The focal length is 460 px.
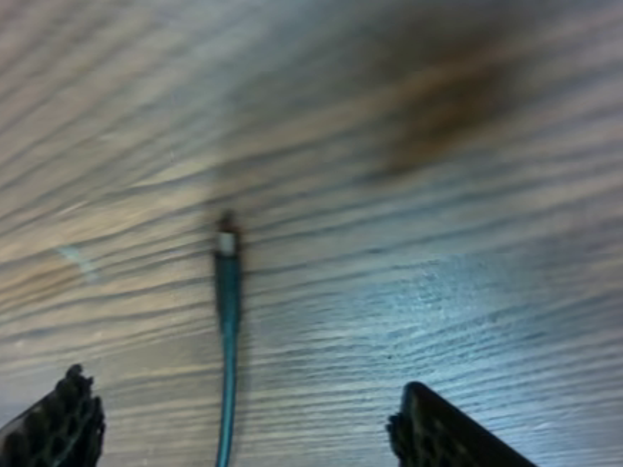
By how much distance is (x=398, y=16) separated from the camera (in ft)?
0.362

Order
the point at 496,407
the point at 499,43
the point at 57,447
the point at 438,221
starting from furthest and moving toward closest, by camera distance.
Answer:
1. the point at 496,407
2. the point at 438,221
3. the point at 499,43
4. the point at 57,447

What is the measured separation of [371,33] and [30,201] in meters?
0.121

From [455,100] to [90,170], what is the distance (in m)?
0.107

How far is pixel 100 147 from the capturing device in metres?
0.135

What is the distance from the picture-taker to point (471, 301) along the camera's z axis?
0.141 metres

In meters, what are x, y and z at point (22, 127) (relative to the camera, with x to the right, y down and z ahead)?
(-0.091, -0.034, 0.135)

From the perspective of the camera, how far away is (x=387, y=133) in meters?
0.122

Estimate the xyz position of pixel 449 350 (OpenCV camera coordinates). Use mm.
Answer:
(42, 37, 149)

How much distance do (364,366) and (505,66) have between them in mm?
98

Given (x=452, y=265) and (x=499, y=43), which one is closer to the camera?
(x=499, y=43)

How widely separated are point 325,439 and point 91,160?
0.130 metres

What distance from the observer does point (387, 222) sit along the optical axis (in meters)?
0.134

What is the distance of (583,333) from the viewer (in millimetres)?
140

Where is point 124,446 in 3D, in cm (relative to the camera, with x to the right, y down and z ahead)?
(-8.3, 9.5, 19.7)

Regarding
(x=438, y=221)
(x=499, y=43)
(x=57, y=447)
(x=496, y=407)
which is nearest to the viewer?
(x=57, y=447)

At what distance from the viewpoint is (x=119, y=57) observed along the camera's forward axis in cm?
12.2

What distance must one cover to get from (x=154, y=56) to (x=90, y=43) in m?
0.019

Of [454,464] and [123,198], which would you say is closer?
[454,464]

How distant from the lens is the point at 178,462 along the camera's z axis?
19.6 centimetres

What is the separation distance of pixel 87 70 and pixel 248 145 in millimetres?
51

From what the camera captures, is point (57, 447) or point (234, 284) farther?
point (234, 284)

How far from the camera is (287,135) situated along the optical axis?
12.6cm
